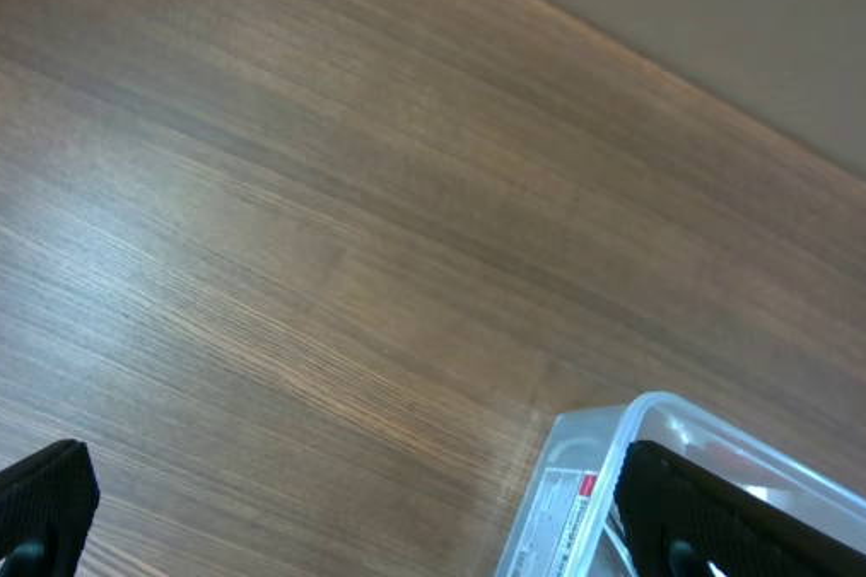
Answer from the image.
> You're trying to reach the white label located at (567, 485). Move left or right?
a: right
b: left
a
> Relative to the gripper, how far over to the left or right is the container located at (562, 543)?
a: 10.5 cm left
b: 10.5 cm right
b
> By how much should the gripper move forward to bring its tips level with the container located at (562, 543)?
a: 19.5 cm
b: 12.3 cm
b
